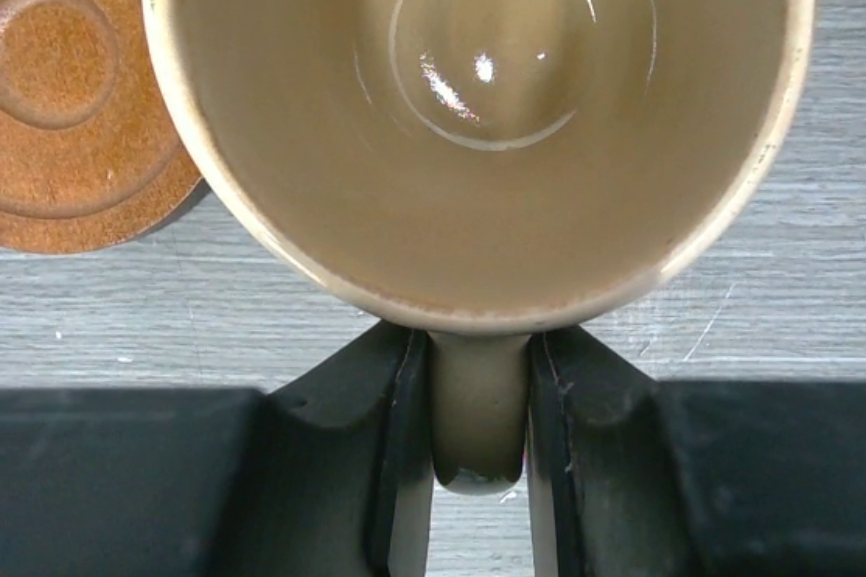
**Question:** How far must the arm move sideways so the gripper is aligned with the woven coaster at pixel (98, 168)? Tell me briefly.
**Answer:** Approximately 108 millimetres left.

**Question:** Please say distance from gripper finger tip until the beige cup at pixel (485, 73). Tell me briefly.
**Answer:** Around 51 millimetres, I'd say.

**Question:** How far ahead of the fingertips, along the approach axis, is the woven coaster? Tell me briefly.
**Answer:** That'd be 37 millimetres.

